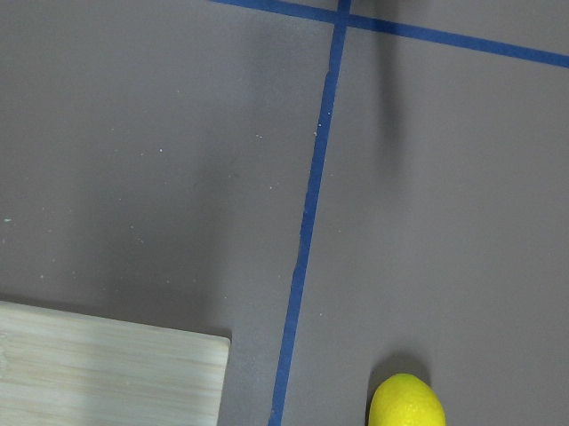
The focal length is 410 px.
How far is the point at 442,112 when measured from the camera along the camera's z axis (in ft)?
1.099

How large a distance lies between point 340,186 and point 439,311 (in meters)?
0.129

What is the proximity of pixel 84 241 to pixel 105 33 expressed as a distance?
6.52 inches

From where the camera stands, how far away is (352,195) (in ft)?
1.087

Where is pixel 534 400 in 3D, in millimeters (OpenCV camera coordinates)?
(206, 156, 336)

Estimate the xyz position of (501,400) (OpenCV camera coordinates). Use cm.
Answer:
(17.8, 15.6, 33.5)

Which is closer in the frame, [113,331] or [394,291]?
[113,331]

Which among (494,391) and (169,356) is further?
(494,391)

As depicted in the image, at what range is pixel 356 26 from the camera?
1.089 ft

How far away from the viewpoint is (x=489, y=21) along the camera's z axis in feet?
1.106

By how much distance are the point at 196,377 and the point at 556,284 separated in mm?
301

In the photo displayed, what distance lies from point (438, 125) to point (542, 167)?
94 mm

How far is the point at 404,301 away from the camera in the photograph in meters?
0.332

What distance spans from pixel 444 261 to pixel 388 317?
2.54 inches

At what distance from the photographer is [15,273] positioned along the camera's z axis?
0.319m

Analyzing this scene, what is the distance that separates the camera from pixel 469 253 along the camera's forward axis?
13.20 inches

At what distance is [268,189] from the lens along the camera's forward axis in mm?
328

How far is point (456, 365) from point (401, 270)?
9.0 cm

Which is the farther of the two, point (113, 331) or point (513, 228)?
point (513, 228)

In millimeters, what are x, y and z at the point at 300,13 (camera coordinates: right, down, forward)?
(12, -160, 330)

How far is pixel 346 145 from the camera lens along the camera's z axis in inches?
13.04
